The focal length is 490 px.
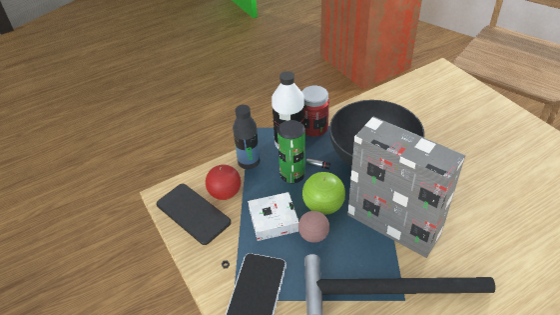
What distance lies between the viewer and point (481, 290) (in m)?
0.821

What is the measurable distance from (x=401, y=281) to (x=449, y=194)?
0.164 metres

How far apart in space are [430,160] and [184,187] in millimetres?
502

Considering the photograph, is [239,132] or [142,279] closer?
[239,132]

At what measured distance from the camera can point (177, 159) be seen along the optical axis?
2398 mm

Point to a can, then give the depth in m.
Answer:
(291, 151), 0.948 m

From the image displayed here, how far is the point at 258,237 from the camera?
915 mm

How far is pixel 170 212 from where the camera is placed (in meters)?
0.970

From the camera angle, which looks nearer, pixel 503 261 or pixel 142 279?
pixel 503 261

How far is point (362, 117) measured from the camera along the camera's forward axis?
1.087 meters

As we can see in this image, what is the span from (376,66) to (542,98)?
93.6cm

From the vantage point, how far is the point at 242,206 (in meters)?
0.982

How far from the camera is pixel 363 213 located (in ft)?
3.021

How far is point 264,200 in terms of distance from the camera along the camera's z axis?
95.4 centimetres

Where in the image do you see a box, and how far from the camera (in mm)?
[402,184], 806 mm

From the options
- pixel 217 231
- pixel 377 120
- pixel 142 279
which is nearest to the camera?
pixel 377 120

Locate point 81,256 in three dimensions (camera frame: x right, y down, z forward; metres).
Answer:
(-0.818, 0.406, 2.027)

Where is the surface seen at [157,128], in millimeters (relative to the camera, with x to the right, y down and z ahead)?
(-647, -152, 2564)

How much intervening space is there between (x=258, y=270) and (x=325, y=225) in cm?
14.4

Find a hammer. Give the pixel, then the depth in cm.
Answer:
(381, 286), 82.4 cm
